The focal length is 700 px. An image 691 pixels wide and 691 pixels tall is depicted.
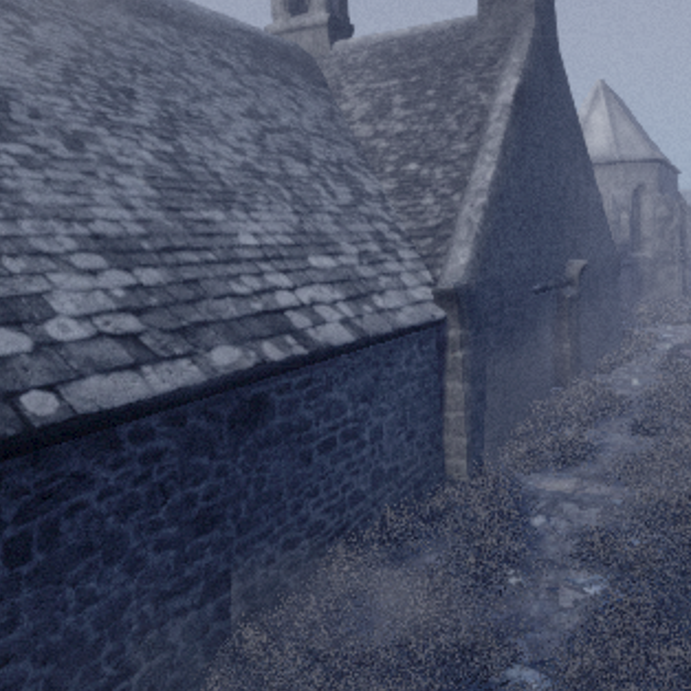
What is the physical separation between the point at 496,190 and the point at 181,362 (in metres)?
7.60

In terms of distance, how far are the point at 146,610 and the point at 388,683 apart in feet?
6.83

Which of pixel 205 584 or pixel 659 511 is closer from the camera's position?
pixel 205 584

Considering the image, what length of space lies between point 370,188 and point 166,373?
26.1 feet

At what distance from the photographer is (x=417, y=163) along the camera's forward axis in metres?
13.6

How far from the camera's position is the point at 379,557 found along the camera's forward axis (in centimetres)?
812

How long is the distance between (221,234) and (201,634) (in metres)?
4.32

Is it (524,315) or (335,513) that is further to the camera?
(524,315)

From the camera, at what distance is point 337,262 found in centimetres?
970

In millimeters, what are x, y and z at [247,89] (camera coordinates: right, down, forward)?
(-1679, -4611, 13130)

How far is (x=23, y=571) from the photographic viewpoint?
506 cm

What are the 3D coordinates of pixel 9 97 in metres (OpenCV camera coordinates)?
(-3.46, -2.60, 8.03)

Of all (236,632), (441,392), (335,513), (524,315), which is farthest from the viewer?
(524,315)

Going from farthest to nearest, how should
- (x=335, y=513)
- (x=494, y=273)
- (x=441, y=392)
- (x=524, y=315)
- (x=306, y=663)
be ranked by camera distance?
1. (x=524, y=315)
2. (x=494, y=273)
3. (x=441, y=392)
4. (x=335, y=513)
5. (x=306, y=663)

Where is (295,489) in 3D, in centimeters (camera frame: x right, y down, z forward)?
(-49, 155, 768)

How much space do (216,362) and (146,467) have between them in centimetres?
111

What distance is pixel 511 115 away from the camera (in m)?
13.1

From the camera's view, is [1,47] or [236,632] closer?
[236,632]

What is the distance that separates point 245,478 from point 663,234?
34680 mm

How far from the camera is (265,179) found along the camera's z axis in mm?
10430

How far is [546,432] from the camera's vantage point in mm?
13277

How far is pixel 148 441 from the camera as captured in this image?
19.6 ft

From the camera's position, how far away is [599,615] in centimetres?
641
